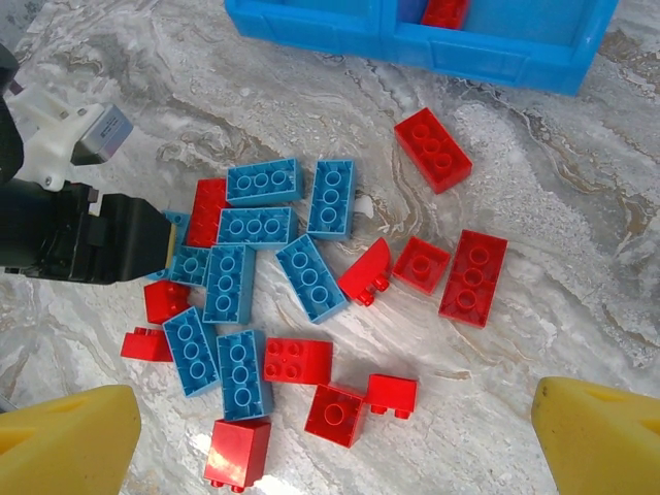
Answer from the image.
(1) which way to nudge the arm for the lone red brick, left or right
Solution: right
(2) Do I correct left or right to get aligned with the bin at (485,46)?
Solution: right
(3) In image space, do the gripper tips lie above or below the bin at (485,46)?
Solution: below
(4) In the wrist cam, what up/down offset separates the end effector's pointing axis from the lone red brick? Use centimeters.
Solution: 0.7 up
